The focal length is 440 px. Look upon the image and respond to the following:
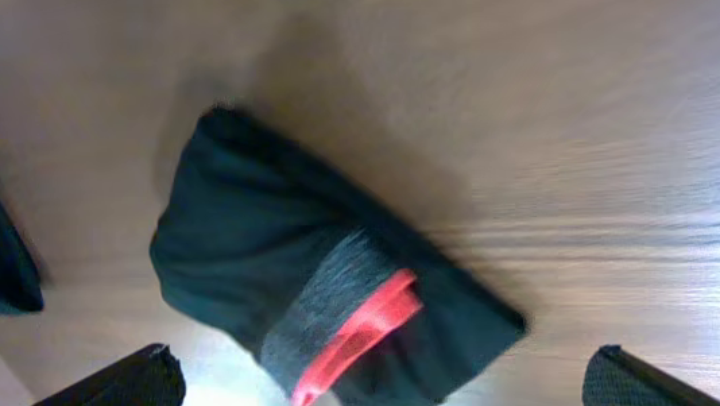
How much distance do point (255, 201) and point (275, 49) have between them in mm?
94

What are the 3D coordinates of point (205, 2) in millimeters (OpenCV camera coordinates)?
(-97, -126, 280)

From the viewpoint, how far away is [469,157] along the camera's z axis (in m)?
0.245

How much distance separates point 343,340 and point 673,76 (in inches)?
8.84

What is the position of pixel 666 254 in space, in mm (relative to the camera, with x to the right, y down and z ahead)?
(160, 27, 218)

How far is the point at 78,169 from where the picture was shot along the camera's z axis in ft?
1.406

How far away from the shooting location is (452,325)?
274 millimetres

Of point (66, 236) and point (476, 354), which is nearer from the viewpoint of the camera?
point (476, 354)

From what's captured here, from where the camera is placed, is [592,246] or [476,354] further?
[476,354]

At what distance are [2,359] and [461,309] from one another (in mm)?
932

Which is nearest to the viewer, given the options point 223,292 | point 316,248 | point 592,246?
point 592,246

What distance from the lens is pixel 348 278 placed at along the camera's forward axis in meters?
0.264

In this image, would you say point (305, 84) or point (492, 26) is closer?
point (492, 26)

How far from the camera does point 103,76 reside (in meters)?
0.354

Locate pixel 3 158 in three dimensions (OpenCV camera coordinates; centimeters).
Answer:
(-38.1, -4.7, 48.4)

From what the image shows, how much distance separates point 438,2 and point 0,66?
412 mm

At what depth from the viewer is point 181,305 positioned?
342 millimetres

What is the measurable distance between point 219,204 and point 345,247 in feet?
0.286

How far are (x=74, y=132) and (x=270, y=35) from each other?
0.806ft

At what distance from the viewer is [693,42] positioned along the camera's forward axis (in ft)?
0.581

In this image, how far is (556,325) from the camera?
0.267 metres

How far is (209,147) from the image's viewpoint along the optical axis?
0.901 ft

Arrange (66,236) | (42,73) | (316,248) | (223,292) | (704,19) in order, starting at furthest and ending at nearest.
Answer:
(66,236)
(42,73)
(223,292)
(316,248)
(704,19)
